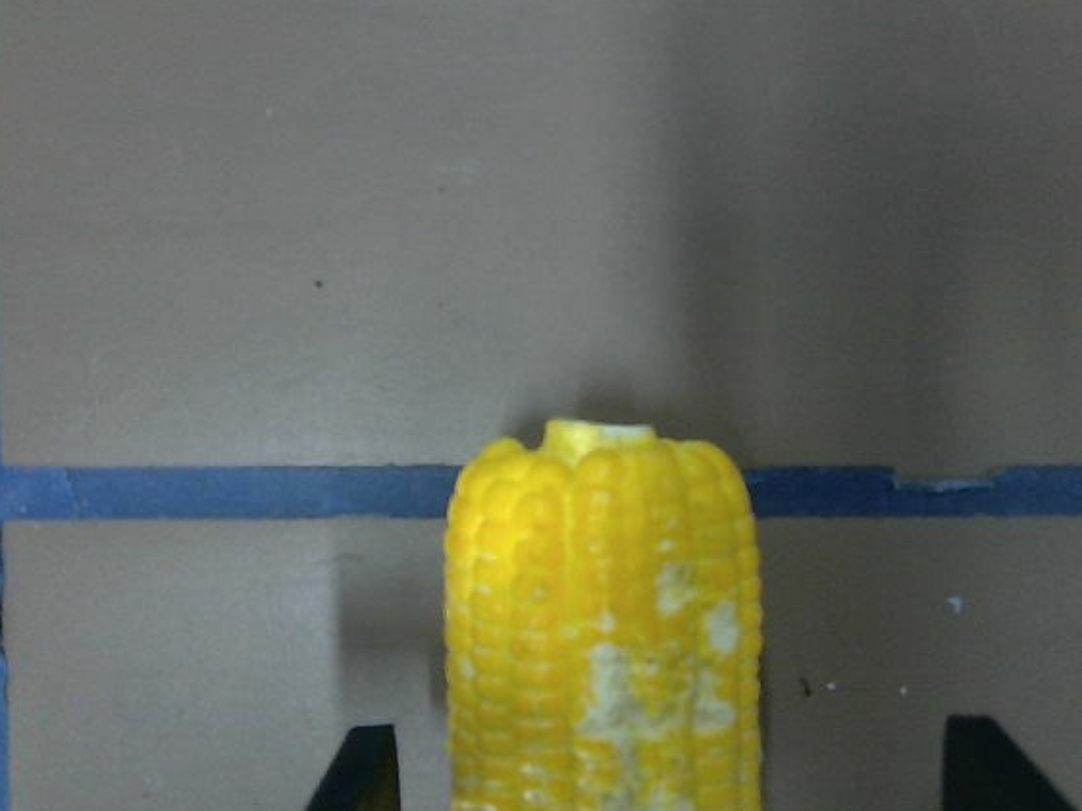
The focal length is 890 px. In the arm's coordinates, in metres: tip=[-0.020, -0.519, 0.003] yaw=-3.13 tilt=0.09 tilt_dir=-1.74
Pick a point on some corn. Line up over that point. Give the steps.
Corn: at (603, 573)
Going straight down, the gripper lands at: (663, 742)
Error right in the picture ≈ -0.011 m
Error up in the picture ≈ 0.036 m
Picture right, in the arm's axes = (cos(yaw), sin(yaw)) = (cos(-3.13), sin(-3.13)) = (-1.000, -0.012)
Picture up, in the arm's axes = (-sin(yaw), cos(yaw)) = (0.012, -1.000)
Move = error right · picture right + error up · picture up = -0.011 · (-1.000, -0.012) + 0.036 · (0.012, -1.000) = (0.011, -0.036) m
New position = tip + move = (-0.020, -0.519) + (0.011, -0.036) = (-0.009, -0.555) m
Distance to move = √(0.011² + (-0.036)²) = 0.038 m
Lined up before moving (within 0.02 m)? 0.038 ≥ 0.02, so no
